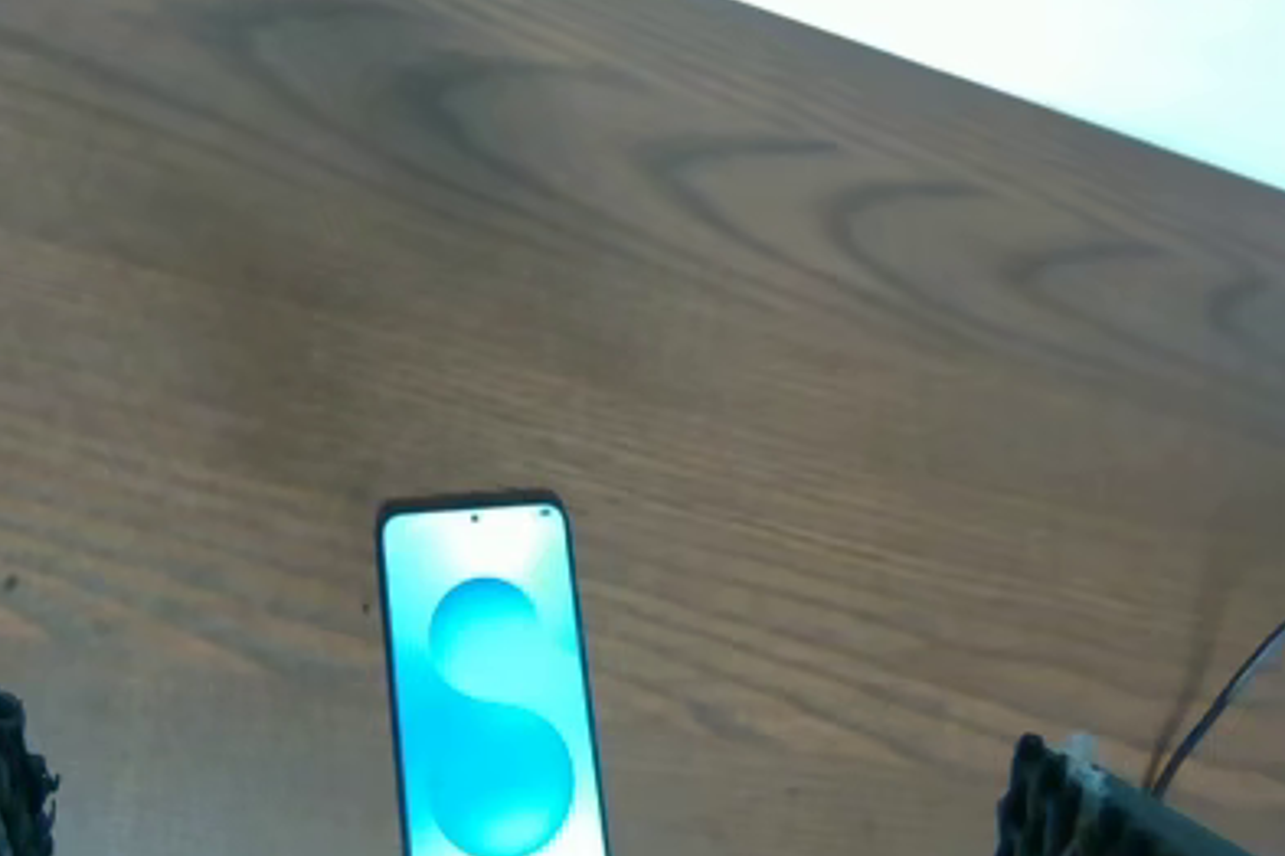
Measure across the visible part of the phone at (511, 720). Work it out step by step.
Physical span ≈ 7.4 cm
Edge pixels: (393, 730), (588, 714)
Apparent span = √((588 - 393)² + (730 - 714)²) = 196 px
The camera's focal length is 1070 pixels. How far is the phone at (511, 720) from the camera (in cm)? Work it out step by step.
Distance = focal length × physical span / apparent span = 1070 × 7.4 / 196 = 40.4 cm
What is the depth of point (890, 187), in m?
0.525
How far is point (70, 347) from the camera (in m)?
0.387
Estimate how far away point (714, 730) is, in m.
0.425
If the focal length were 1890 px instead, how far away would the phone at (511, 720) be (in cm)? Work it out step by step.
Distance = focal length × physical span / apparent span = 1890 × 7.4 / 196 = 71.4 cm
